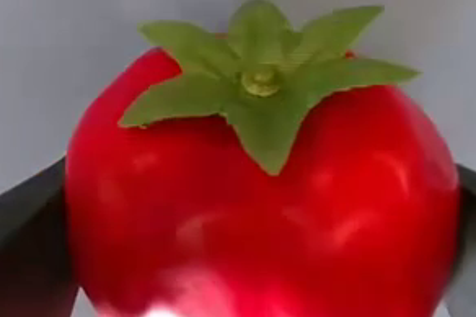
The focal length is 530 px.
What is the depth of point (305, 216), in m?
0.072
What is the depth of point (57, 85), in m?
0.118
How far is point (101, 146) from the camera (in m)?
0.082
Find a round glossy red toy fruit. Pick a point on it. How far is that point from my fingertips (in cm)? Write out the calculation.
Where the fingertips would meet: at (255, 177), depth ≈ 11.0 cm
Round glossy red toy fruit: at (261, 190), depth ≈ 7.3 cm
Forward = object depth - fingertip depth = 7.3 - 11.0 = -3.7 cm
Right of the fingertips ≈ -0.2 cm
Down from the fingertips ≈ -0.4 cm
Distance = √(forward² + right² + down²) = √((-3.7)² + (-0.2)² + (-0.4)²) = 3.7 cm
